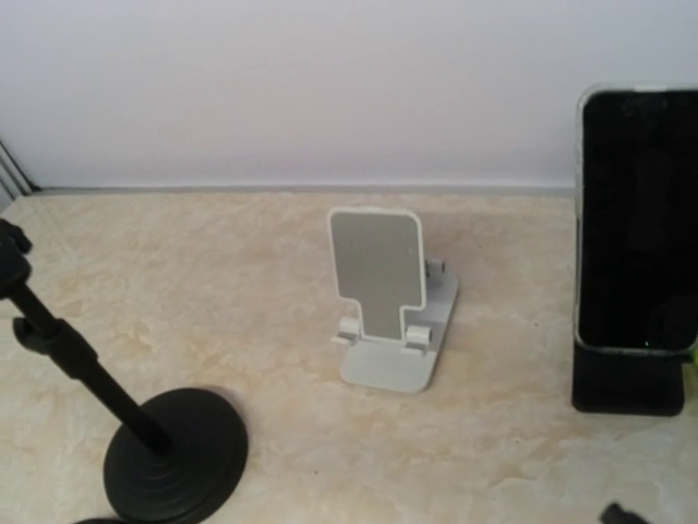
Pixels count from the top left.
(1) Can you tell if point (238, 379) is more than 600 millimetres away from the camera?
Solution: no
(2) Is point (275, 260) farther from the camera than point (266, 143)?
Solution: no
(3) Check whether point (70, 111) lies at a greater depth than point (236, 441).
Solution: yes
